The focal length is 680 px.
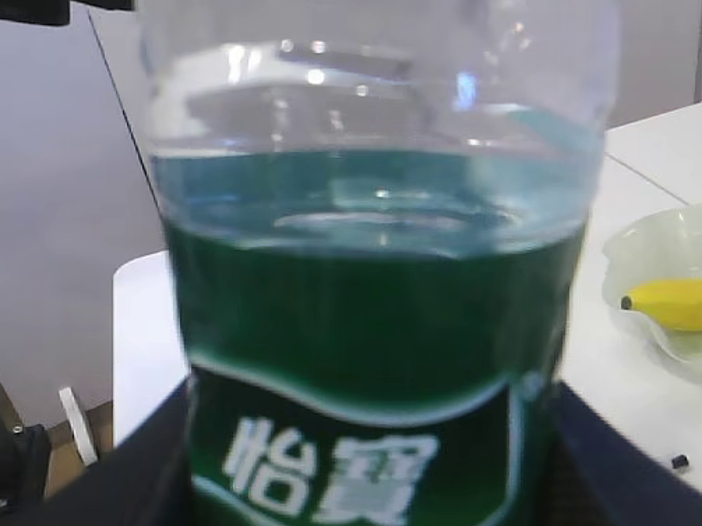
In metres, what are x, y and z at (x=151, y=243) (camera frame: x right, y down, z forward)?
(-0.442, -0.044, 1.538)

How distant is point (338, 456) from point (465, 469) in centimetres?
1.4

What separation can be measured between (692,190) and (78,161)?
114.7 centimetres

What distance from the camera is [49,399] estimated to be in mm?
1666

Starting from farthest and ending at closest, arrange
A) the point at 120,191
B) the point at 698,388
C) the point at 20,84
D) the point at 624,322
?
1. the point at 120,191
2. the point at 20,84
3. the point at 624,322
4. the point at 698,388

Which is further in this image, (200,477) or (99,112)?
(99,112)

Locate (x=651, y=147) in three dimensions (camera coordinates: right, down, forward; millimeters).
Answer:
(377, -146, 847)

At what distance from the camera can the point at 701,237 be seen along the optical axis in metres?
0.616

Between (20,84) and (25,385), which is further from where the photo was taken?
(25,385)

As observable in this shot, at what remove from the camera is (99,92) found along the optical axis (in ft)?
4.441

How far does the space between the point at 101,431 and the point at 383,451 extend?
181.1cm

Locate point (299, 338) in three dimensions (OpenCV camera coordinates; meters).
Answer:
(-0.005, 0.008, 0.070)

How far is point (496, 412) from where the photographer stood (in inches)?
3.01

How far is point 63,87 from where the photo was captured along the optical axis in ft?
4.363

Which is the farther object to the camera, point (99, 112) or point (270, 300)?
point (99, 112)

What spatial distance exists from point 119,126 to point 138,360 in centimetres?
86.2

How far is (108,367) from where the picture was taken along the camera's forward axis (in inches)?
65.71

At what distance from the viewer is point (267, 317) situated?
0.070 metres

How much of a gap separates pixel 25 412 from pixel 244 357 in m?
1.786

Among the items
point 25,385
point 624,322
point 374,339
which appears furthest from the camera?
point 25,385

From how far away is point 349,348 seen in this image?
6.9 centimetres

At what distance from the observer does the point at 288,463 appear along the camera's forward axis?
0.246 ft

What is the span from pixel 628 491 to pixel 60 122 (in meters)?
1.448
